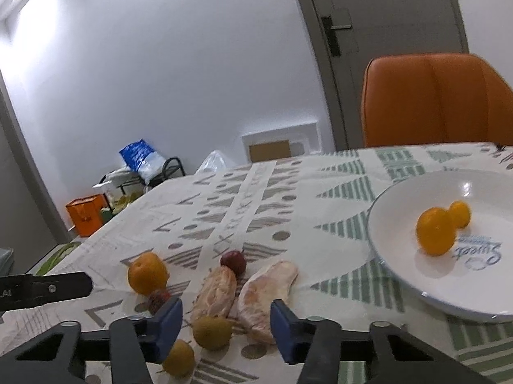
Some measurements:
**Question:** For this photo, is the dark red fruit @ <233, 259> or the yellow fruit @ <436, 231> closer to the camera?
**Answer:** the yellow fruit

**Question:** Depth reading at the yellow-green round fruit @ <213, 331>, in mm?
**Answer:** 209 mm

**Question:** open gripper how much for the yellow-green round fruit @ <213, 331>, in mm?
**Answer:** 28 mm

